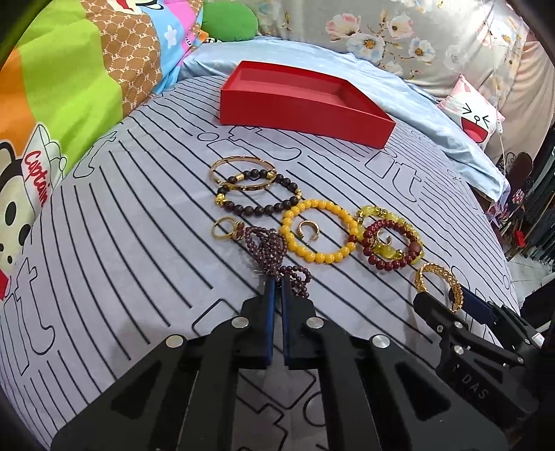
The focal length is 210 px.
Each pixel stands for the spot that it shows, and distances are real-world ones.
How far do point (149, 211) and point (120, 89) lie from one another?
24.8 centimetres

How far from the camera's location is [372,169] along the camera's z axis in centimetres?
24.2

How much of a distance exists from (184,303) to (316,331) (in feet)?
0.288

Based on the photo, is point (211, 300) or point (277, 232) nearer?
point (211, 300)

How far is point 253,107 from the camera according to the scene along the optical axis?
0.230 meters

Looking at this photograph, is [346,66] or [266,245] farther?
[346,66]

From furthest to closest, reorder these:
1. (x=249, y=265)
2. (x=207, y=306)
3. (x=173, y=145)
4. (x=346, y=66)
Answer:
(x=346, y=66) > (x=173, y=145) > (x=249, y=265) > (x=207, y=306)

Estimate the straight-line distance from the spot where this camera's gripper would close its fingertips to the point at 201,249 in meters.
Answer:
0.057

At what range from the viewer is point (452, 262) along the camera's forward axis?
0.175 m

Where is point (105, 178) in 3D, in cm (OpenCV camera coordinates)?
(-17.5, -4.8, 16.1)

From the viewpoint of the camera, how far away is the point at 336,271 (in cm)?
15.0

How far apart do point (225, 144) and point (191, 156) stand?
4.2 cm

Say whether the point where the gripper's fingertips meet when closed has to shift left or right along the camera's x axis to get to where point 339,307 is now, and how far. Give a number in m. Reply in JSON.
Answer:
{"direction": "right", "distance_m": 0.042}

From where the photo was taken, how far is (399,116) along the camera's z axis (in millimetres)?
435

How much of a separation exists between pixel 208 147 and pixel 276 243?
0.446 ft

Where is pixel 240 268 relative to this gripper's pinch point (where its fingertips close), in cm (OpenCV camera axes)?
(-2.4, -0.6, 0.9)

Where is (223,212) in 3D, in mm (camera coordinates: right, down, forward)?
(-42, -10, 165)

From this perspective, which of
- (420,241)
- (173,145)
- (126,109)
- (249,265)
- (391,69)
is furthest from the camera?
(391,69)

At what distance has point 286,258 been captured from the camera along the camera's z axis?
0.151 metres

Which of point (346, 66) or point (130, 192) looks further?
point (346, 66)

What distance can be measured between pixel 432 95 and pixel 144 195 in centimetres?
145.9

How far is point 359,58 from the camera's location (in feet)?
2.889

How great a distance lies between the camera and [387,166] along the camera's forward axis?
0.846 ft

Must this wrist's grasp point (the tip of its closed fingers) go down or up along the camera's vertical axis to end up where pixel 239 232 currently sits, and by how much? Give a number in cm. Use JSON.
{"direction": "up", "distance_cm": 3.0}

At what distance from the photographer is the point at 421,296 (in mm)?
128

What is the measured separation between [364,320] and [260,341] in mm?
95

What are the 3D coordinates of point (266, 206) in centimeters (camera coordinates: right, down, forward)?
(-0.9, -1.6, 17.2)
